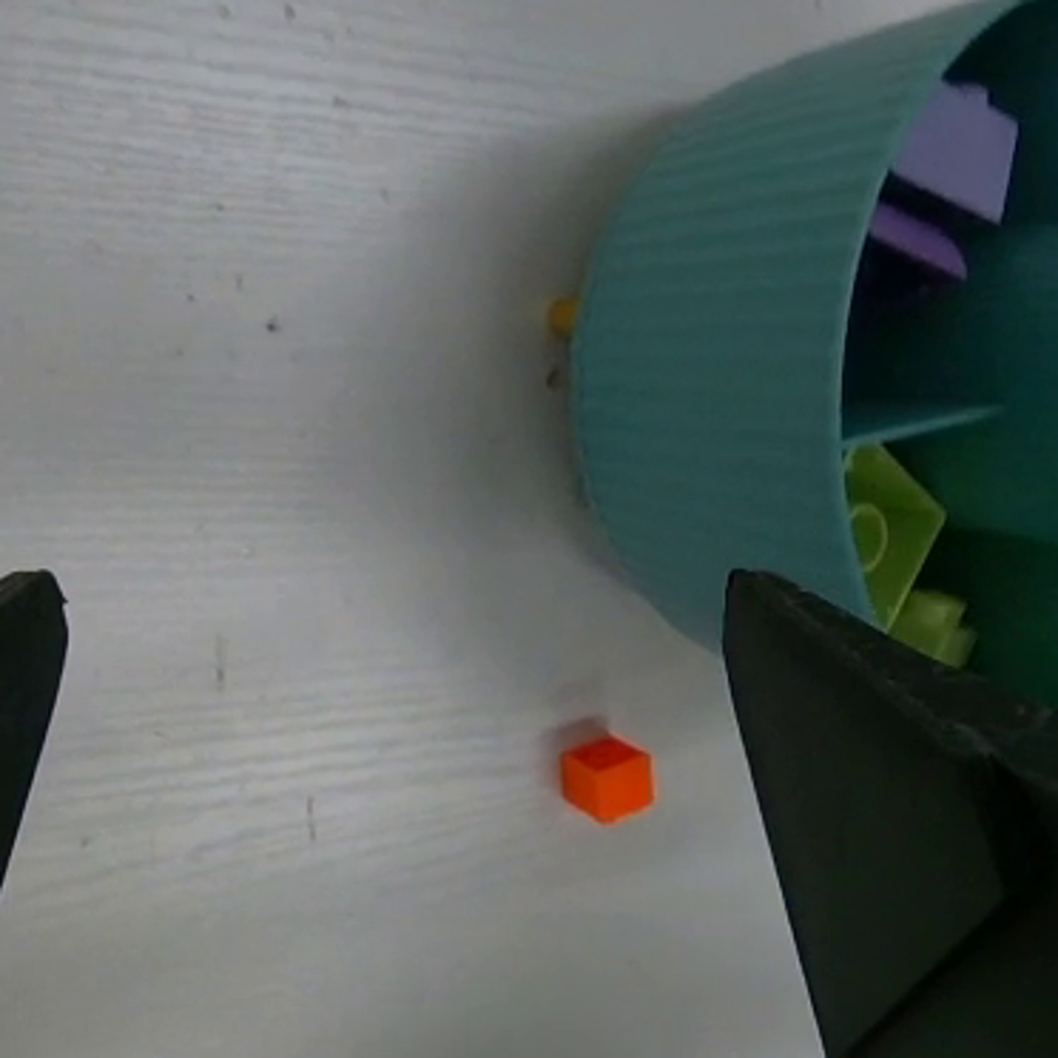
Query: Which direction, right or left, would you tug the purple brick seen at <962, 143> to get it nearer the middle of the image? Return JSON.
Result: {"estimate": "left"}
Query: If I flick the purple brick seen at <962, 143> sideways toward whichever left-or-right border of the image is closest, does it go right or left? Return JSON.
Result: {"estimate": "right"}
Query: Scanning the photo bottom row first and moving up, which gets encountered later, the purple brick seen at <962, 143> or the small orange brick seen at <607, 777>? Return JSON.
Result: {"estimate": "the purple brick"}
